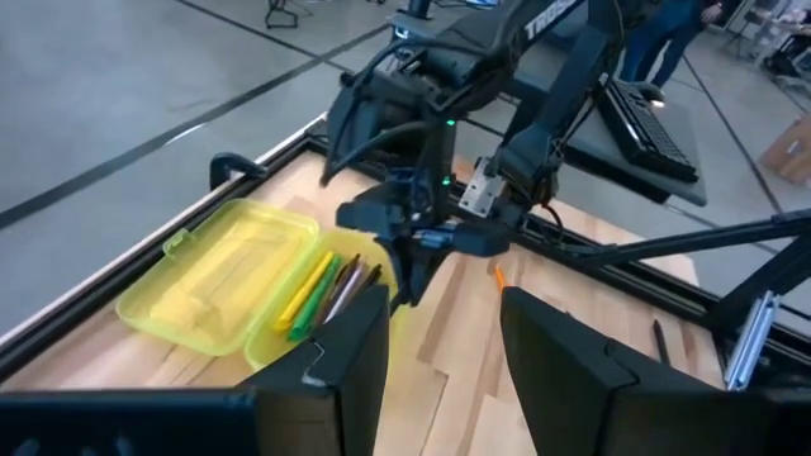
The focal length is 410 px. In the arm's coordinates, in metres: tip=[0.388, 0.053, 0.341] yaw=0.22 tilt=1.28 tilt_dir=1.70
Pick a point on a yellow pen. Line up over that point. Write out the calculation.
Yellow pen: at (283, 324)
Spot straight below the gripper: below the picture
Gap right in the picture ≈ -0.071 m
Gap up in the picture ≈ 0.221 m
Picture right, in the arm's axes = (cos(yaw), sin(yaw)) = (cos(0.22), sin(0.22)) = (0.976, 0.218)
Picture up, in the arm's axes = (-sin(yaw), cos(yaw)) = (-0.218, 0.976)
Move = gap right * picture right + gap up * picture up = -0.071 * (0.976, 0.218) + 0.221 * (-0.218, 0.976) = (-0.117, 0.200) m
Goal = tip + move = (0.388, 0.053) + (-0.117, 0.200) = (0.271, 0.253) m
Length of the move = sqrt((-0.117)^2 + 0.200^2) = 0.232 m
Lined up before the move (within 0.02 m)? 0.232 >= 0.02, so no
